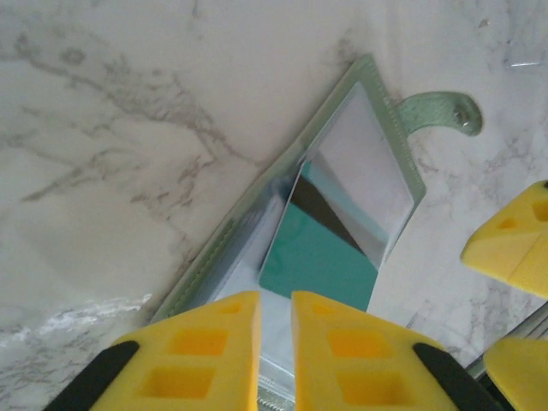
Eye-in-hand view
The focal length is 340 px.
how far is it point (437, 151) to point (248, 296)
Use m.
0.191
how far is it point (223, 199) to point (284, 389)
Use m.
0.105
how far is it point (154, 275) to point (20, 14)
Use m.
0.083
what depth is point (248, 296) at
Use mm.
85
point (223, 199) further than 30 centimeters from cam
No
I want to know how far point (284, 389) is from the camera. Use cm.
16.7
